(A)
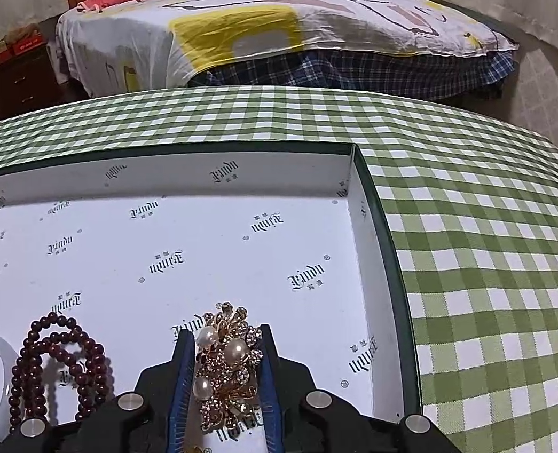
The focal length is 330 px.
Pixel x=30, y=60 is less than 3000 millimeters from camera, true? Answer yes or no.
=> Yes.
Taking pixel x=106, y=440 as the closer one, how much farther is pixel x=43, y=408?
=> 41 millimeters.
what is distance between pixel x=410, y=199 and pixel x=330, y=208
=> 61 millimeters.
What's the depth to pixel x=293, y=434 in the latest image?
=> 63 millimeters.
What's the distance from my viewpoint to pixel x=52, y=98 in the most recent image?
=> 1606 millimeters.
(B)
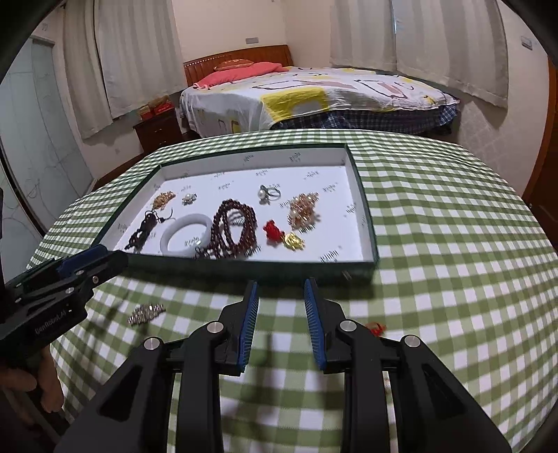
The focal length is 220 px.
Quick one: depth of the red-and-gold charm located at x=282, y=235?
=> 209 millimeters.
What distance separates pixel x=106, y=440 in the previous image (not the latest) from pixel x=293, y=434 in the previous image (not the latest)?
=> 42 millimeters.
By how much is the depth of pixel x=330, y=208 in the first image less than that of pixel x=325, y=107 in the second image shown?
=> 383 millimeters.
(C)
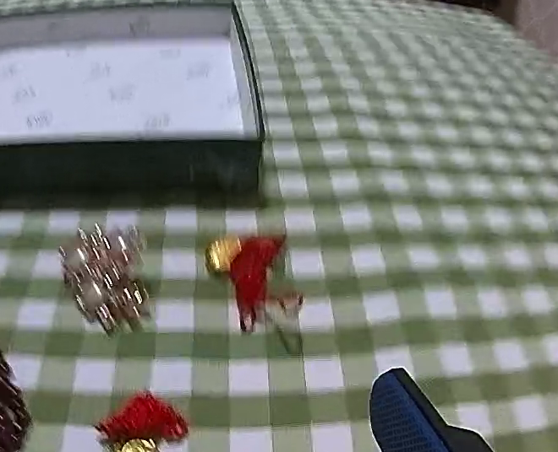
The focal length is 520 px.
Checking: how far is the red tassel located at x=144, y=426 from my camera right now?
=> 161 millimeters.
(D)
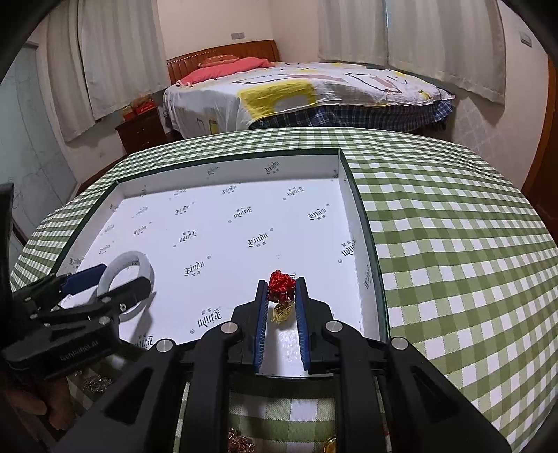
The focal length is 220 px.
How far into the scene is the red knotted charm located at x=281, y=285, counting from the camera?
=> 112 millimeters.
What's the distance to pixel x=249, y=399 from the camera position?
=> 97 millimeters.
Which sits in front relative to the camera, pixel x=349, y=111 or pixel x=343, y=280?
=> Pixel x=343, y=280.
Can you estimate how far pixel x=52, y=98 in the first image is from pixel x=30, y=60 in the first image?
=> 319 millimeters.
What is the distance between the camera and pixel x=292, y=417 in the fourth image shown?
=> 87 millimeters.
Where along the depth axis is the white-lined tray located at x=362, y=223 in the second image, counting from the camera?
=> 188 millimeters.
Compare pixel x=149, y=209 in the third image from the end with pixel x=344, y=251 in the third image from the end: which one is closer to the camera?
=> Pixel x=344, y=251 in the third image from the end.
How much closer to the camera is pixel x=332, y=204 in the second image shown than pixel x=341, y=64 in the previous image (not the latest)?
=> 158 millimeters.
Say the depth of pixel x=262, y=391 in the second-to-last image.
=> 183 millimeters.
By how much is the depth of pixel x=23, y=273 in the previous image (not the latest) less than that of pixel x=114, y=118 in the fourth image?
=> 1297 millimeters.
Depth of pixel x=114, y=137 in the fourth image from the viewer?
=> 1634 millimeters.
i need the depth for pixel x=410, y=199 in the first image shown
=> 208 millimeters.
